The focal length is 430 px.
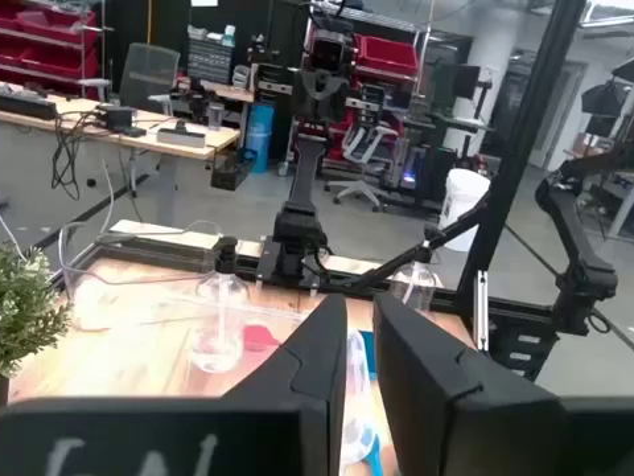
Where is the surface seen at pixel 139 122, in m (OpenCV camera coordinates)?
(-0.903, -0.587, 2.181)

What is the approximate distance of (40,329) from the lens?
0.422 metres

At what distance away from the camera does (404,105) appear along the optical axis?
13.631 feet

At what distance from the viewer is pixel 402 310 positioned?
0.094m

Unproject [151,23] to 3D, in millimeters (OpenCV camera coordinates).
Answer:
(-1631, -2111, 4215)

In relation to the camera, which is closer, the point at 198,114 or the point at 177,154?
the point at 177,154

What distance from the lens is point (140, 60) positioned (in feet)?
11.253

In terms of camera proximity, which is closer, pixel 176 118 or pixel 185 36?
pixel 176 118

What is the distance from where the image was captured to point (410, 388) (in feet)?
0.250

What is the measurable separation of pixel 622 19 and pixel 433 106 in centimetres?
219.1

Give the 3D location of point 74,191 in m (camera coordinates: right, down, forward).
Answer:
(-1.763, -0.341, 3.118)

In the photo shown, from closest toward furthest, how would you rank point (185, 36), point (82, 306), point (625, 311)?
point (82, 306), point (625, 311), point (185, 36)

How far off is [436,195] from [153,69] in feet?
8.946

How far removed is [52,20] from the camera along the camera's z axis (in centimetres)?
412.9

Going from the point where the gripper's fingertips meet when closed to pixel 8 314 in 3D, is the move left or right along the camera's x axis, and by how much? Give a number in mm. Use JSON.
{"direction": "left", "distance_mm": 290}

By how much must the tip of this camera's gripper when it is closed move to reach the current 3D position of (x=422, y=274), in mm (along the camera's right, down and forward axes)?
(172, 44, 635)

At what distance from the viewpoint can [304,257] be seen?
0.845 m

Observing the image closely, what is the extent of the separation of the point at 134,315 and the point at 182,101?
79.88 inches

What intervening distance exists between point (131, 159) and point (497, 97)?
11.324 ft

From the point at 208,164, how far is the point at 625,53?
14.986 feet

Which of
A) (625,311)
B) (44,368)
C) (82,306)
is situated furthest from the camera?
(625,311)

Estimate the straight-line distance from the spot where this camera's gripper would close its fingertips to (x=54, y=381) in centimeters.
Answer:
56.1

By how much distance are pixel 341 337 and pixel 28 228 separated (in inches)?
120.50

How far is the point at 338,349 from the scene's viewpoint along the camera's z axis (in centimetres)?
7.5

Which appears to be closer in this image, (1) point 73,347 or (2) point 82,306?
(1) point 73,347

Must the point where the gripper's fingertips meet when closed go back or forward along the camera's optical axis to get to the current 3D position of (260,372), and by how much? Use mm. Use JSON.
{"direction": "back", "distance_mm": 43}

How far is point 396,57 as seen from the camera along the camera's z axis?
4.081m
